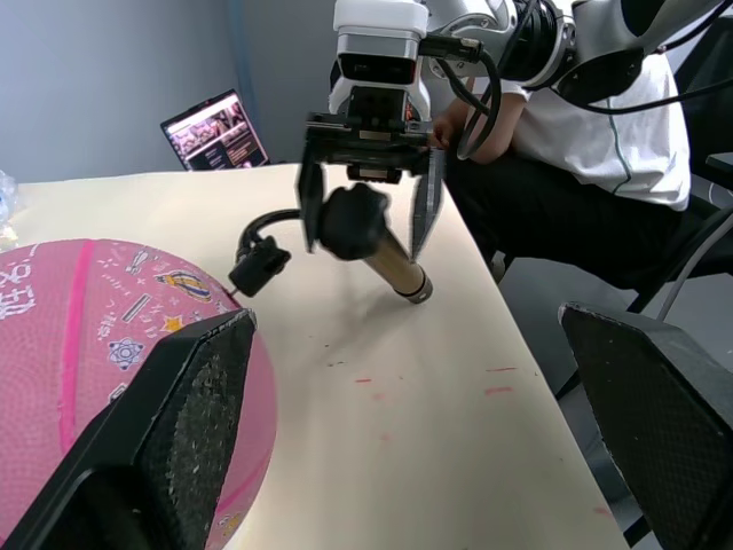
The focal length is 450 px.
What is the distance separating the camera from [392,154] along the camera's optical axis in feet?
0.903

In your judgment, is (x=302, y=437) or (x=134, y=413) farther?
(x=302, y=437)

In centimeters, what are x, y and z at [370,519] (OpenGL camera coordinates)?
(0.2, -14.1, -25.5)

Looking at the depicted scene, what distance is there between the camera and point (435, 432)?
0.987ft

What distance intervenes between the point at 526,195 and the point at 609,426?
0.896 metres

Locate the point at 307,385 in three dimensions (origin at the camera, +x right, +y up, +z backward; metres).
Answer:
(-0.045, -0.084, -0.338)

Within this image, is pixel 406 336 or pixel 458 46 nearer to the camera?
pixel 458 46

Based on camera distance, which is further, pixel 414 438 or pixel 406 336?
pixel 406 336

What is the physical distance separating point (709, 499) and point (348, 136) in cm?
24.3

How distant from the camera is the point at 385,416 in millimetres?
313

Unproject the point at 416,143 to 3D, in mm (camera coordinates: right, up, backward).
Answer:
(30, 78, -271)

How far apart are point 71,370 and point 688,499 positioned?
0.554 feet

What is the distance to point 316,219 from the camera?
10.49 inches

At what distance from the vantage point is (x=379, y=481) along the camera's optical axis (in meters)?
0.273

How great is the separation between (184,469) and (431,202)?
22.5 centimetres

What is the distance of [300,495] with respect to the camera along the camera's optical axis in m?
0.269

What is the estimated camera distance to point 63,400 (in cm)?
14.4

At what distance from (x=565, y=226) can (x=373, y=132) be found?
30.03 inches

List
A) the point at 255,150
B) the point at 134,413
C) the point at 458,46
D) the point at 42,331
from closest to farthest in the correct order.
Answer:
the point at 134,413, the point at 42,331, the point at 458,46, the point at 255,150

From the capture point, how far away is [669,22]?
0.301m

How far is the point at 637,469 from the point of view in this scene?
0.076m

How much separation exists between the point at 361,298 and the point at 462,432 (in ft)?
0.538

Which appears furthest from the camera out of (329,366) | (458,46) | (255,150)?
(255,150)
